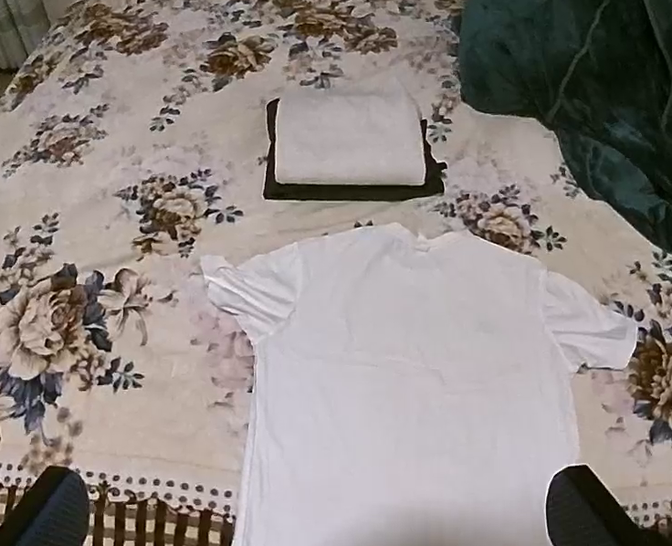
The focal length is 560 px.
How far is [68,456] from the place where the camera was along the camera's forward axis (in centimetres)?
71.7

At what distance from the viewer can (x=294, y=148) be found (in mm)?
947

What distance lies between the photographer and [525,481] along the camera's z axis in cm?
70.6

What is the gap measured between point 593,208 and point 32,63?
4.661 feet

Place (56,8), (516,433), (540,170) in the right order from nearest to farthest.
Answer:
1. (516,433)
2. (540,170)
3. (56,8)

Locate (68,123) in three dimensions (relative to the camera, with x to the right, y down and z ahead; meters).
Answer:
(-0.589, -0.339, 1.114)

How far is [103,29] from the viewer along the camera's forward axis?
1344mm

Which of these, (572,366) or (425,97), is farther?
(425,97)

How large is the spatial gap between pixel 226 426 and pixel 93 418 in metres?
0.204

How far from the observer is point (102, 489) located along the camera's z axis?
69.3 cm

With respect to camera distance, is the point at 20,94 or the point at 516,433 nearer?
the point at 516,433

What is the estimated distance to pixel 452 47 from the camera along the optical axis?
4.189ft

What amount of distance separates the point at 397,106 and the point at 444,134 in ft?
0.590

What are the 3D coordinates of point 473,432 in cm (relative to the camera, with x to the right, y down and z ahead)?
(19.4, 22.1, 74.8)

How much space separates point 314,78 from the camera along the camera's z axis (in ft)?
3.887

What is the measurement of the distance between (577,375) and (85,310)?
789 mm

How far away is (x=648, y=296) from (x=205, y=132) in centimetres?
89.4

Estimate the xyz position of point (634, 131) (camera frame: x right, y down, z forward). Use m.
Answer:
(0.603, -0.292, 0.996)

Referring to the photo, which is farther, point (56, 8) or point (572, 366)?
point (56, 8)

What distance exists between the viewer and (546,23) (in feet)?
3.489

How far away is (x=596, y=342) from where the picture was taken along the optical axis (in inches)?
32.51

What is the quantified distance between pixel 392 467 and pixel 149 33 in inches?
47.46

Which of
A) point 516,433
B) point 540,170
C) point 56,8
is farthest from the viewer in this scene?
point 56,8
